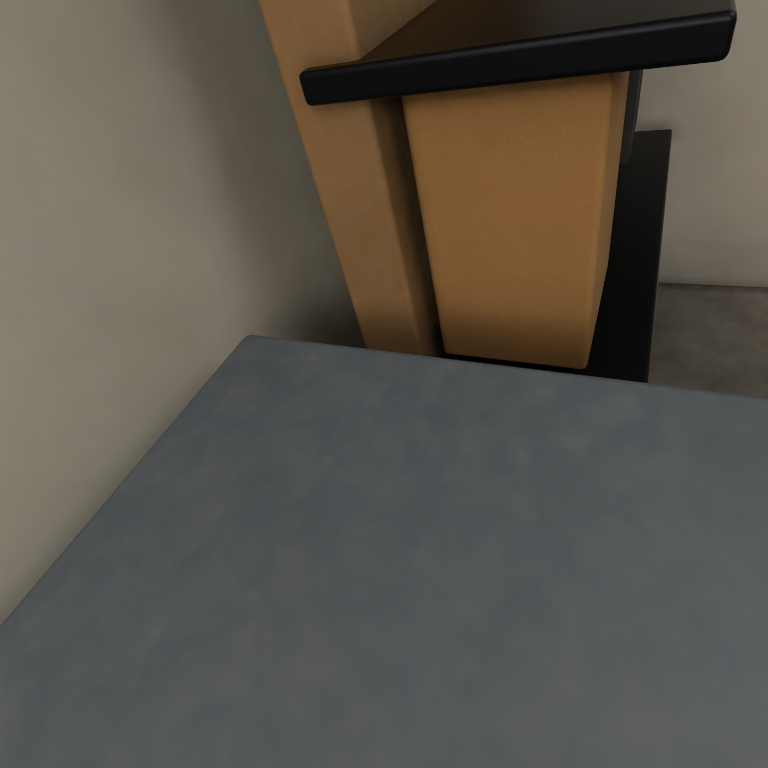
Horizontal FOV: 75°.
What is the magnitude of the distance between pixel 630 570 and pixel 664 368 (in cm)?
142.3

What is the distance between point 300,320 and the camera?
1028mm

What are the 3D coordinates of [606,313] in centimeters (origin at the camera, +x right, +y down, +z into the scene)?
(44.6, -14.1, 100.6)

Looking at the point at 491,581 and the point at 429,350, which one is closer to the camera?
the point at 491,581

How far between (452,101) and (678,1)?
9.83 inches

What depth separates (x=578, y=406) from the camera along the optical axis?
50.7 centimetres

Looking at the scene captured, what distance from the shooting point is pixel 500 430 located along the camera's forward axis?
1.663 ft

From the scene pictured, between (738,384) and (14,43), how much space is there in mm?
1782

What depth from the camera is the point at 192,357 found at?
2.563 ft

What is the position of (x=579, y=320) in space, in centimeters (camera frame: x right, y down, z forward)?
(31.1, -10.1, 79.8)

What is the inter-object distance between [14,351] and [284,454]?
0.318 m

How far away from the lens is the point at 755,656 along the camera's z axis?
332 mm

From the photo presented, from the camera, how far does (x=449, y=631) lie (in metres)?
0.383

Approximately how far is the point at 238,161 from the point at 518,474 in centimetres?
66.8

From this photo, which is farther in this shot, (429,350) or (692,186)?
(692,186)

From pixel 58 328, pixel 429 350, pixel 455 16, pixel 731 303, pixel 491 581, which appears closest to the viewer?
pixel 491 581

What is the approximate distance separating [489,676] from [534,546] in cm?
10.6

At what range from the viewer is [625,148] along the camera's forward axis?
4.179ft

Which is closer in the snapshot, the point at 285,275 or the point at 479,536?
the point at 479,536

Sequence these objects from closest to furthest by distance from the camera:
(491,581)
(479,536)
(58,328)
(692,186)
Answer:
(491,581)
(479,536)
(58,328)
(692,186)

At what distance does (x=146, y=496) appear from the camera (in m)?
0.545

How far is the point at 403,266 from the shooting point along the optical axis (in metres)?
0.800

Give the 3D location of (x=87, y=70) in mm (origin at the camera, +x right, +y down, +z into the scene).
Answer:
(-342, -362, 579)
